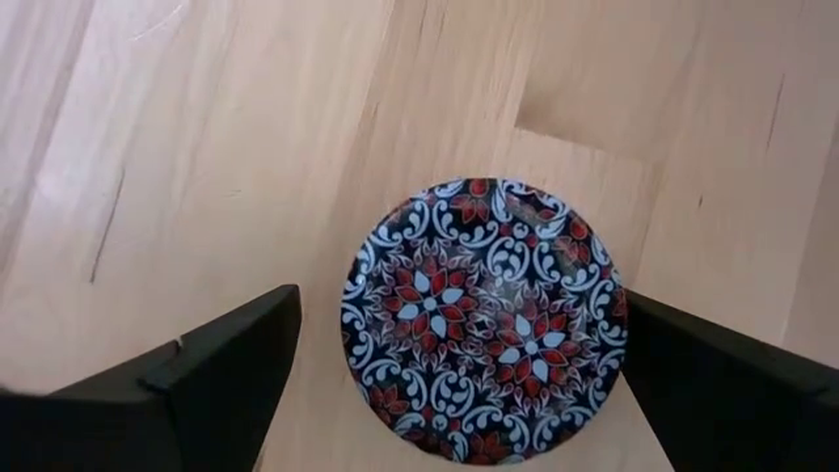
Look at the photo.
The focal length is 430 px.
- Is the patterned puck at <485, 302> less than 4 cm away from the gripper tips or not?
- yes
